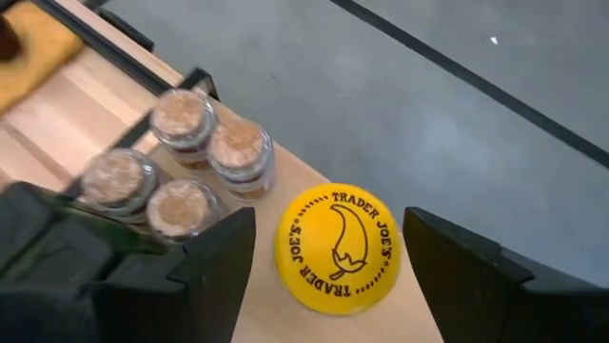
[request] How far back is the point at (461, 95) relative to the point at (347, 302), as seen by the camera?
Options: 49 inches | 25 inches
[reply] 49 inches
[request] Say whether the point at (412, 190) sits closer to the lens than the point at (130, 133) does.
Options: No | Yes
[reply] No
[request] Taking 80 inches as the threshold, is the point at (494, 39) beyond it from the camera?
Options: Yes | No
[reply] No
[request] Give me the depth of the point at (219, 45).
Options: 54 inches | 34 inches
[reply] 54 inches
